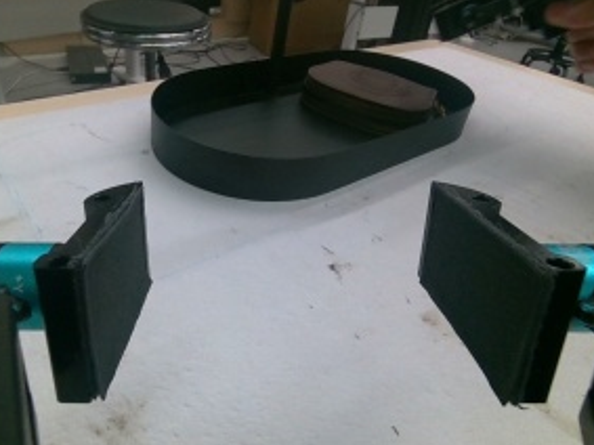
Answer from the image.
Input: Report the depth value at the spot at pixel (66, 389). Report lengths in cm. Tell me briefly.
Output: From the viewpoint of this photo, the spot at pixel (66, 389) is 7.5cm away.
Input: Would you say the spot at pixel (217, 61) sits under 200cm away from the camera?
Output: No.
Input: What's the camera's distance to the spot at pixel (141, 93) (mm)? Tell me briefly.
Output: The camera is separated from the spot at pixel (141, 93) by 386mm.
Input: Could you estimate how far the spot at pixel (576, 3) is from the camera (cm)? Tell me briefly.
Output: The spot at pixel (576, 3) sits 32.1cm from the camera.
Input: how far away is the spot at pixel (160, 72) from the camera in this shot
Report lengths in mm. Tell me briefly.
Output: The camera is separated from the spot at pixel (160, 72) by 1119mm.
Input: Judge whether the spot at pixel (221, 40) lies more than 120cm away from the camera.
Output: Yes.
